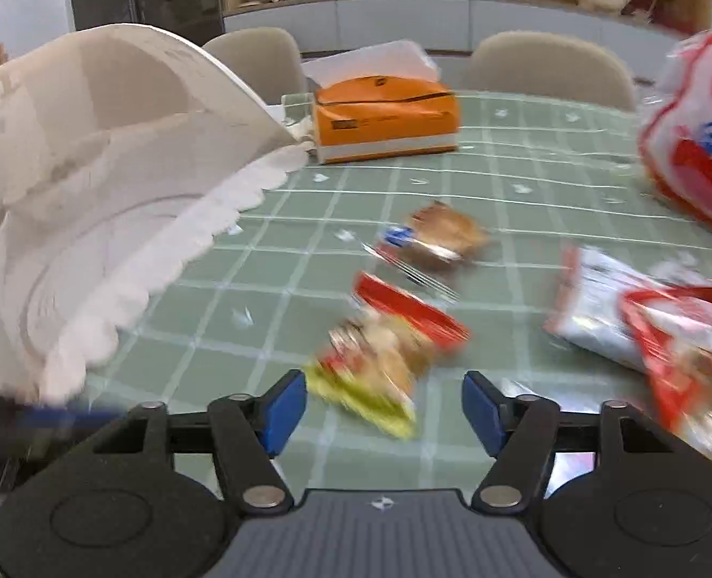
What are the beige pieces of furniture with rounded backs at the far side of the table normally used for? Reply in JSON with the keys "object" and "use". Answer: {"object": "chairs", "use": "sitting on"}
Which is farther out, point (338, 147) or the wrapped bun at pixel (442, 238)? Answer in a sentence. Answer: Ranking point (338, 147) and the wrapped bun at pixel (442, 238) by depth, the farther comes out as point (338, 147).
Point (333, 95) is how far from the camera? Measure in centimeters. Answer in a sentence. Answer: Point (333, 95) is at a depth of 39.1 centimeters.
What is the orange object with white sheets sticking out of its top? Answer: It is a soft pack of tissues.
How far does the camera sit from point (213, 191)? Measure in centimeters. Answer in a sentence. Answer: The camera sees point (213, 191) at a depth of 35.8 centimeters.
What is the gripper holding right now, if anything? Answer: Nothing, it's empty.
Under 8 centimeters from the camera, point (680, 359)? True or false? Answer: false
